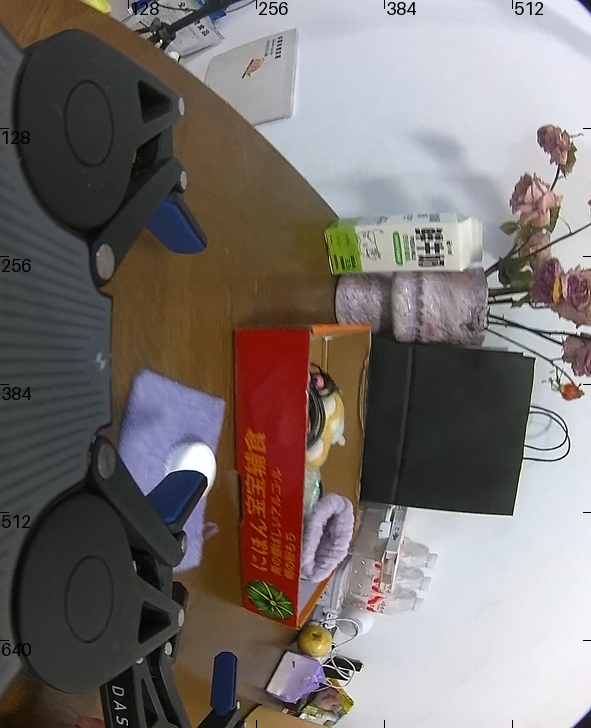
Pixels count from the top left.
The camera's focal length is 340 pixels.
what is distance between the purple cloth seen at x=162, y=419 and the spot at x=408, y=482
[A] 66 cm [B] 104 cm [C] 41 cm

[C] 41 cm

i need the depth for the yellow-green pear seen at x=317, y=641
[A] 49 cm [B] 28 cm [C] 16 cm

[A] 49 cm

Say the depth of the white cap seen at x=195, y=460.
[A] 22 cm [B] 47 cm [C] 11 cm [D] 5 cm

[A] 22 cm

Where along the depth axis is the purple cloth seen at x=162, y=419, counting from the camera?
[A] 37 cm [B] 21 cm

[B] 21 cm

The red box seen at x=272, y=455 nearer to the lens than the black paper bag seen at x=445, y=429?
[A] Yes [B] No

[A] Yes

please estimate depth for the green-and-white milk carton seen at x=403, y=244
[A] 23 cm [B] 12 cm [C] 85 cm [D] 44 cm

[D] 44 cm

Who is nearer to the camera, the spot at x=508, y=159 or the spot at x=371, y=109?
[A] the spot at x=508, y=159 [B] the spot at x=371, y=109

[A] the spot at x=508, y=159

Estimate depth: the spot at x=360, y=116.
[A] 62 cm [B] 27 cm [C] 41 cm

[A] 62 cm

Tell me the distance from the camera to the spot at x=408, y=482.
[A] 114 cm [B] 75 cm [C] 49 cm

[C] 49 cm

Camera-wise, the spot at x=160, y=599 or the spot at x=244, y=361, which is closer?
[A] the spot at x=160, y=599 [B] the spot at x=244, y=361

[A] the spot at x=160, y=599

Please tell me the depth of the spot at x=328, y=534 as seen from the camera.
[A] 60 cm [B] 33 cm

[B] 33 cm

